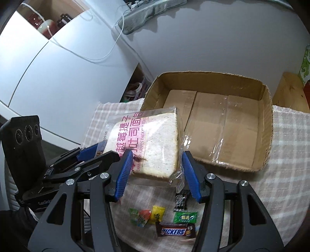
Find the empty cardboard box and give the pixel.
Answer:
(268,124)

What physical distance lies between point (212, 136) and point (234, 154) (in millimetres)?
59

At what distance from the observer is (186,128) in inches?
10.05

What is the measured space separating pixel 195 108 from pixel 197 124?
0.04 m

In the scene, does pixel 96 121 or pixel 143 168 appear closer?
pixel 143 168

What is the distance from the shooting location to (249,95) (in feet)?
0.64

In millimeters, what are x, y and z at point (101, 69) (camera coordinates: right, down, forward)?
(-272, -269, 517)

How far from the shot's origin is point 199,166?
0.09 m

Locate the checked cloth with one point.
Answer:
(287, 155)

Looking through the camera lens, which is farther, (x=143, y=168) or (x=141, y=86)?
(x=141, y=86)

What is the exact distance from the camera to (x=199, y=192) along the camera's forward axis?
6.2cm

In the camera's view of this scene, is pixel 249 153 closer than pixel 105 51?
Yes

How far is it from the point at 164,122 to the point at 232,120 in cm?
16.8

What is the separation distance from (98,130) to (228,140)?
1.372 ft

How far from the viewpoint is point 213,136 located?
0.716ft

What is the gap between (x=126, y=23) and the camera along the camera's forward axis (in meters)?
0.45

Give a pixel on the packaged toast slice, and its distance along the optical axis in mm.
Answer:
(153, 147), 116 mm

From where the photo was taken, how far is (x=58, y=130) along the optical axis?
0.37 m

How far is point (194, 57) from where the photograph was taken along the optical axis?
57.6 cm

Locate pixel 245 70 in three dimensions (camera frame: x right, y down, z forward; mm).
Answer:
(521, -303, 494)
